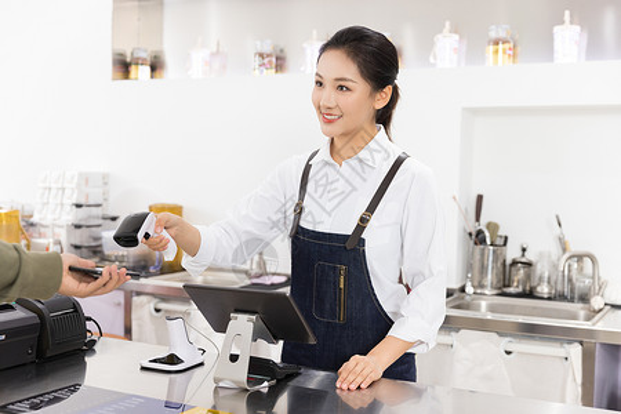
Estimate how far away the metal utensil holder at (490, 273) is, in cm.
344.9
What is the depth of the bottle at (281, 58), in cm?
396.4
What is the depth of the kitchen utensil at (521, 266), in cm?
345.7
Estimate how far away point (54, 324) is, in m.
2.036
